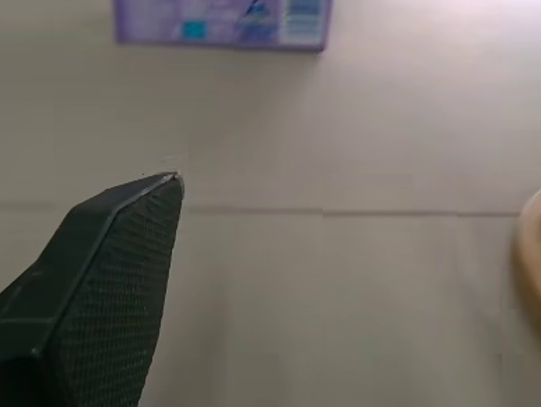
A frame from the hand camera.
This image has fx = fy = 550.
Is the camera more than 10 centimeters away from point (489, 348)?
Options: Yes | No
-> Yes
